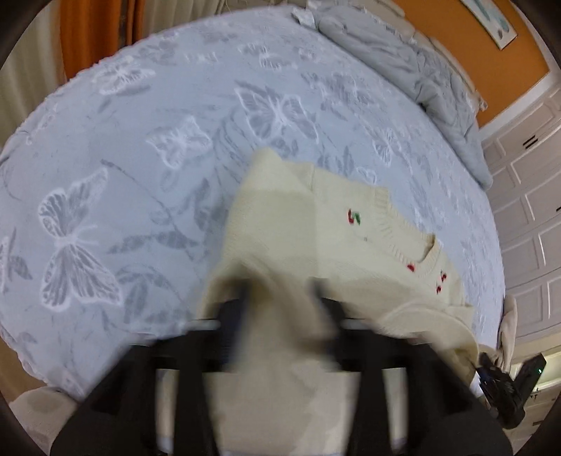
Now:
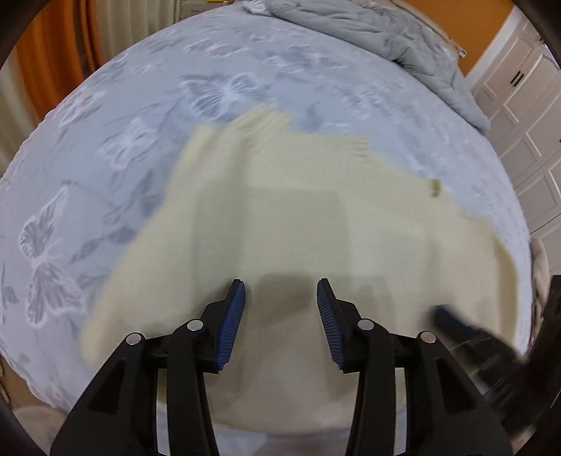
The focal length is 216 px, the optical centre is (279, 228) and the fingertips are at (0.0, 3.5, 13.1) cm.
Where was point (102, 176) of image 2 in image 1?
[151, 169]
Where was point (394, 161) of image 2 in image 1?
[403, 212]
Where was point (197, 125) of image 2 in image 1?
[254, 145]
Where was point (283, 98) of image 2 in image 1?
[325, 132]
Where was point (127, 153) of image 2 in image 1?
[181, 153]
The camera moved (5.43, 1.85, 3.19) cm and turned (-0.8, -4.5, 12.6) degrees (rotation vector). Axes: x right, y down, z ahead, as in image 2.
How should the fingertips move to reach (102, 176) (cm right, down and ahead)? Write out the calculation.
Same point in image 1: (151, 169)
Lens distortion: too large to triangulate
Estimated depth ~ 15.3 cm
Right of the camera ~ -17.3 cm
Down from the camera ~ -5.1 cm
From the fingertips = (right, down, depth) - fingertips = (-17.3, -5.1, 15.3) - (0.0, 3.5, 13.1) = (-17.3, -8.6, 2.2) cm
Is that point where the fingertips would close? no
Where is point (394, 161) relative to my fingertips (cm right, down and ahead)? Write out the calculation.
Same point in image 1: (403, 212)
Lens distortion: noticeable, but triangulation still works here
With the camera's turn undone = (403, 212) rotated by (0.8, 4.5, -12.6) degrees = (420, 178)
Shift in x = 420 - 394 = 26 px
Pixels from centre = 420 - 279 = 141 px
Depth = (focal length * move right - pixels from centre * move ahead) / shift = (216 * 5.43 - 141 * 3.19) / 26 = (1172.88 - 449.79) / 26 = 723.09 / 26 = 27.8 cm
Right of the camera ~ 17.0 cm
Down from the camera ~ -9.9 cm
From the fingertips = (right, down, depth) - fingertips = (17.0, -9.9, 27.8) - (0.0, 3.5, 13.1) = (17.0, -13.4, 14.7) cm
Is that point where the fingertips would close? no
